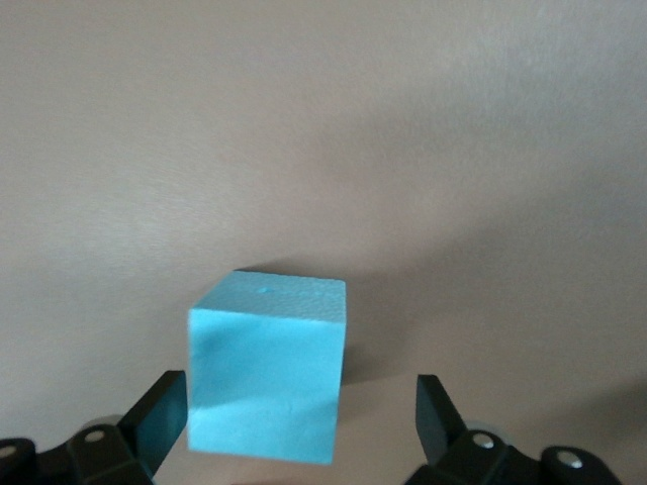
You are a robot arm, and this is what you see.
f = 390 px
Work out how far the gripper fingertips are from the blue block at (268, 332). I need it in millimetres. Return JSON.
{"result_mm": 35}
